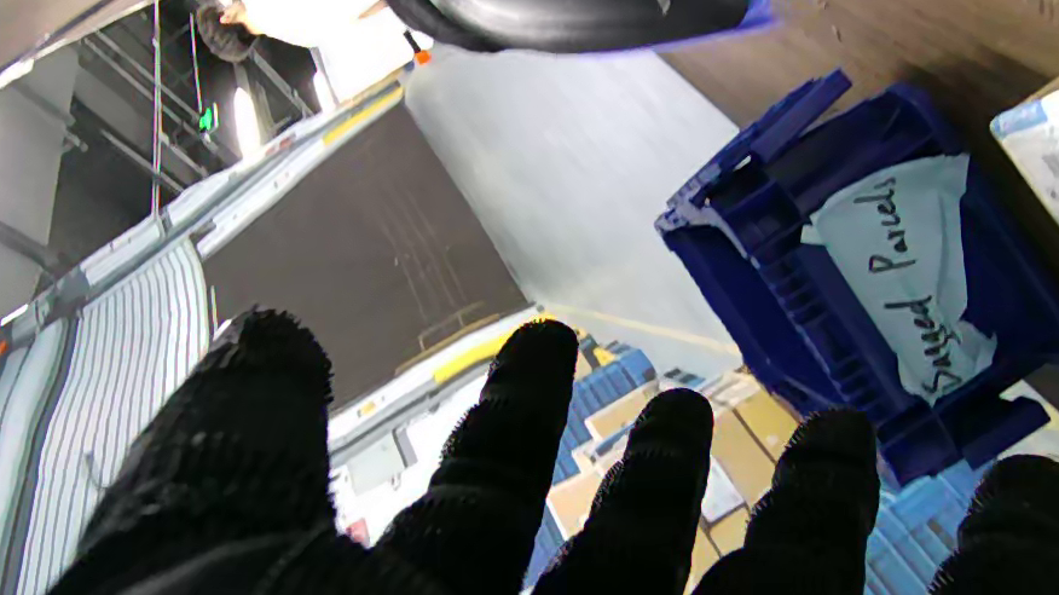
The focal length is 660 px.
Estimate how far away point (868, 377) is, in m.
0.356
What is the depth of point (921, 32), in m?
0.358
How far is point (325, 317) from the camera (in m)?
0.833
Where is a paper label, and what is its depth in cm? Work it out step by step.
Position in the image: (884, 225)
Endpoints: (869, 176), (993, 355)
Span in pixels = sqrt((993 - 869)^2 + (355 - 176)^2) = 218 px
Actual span: about 12.1 cm
Distance = focal length * actual span / span in pixels = 660 * 12.1 / 218 = 36.6 cm
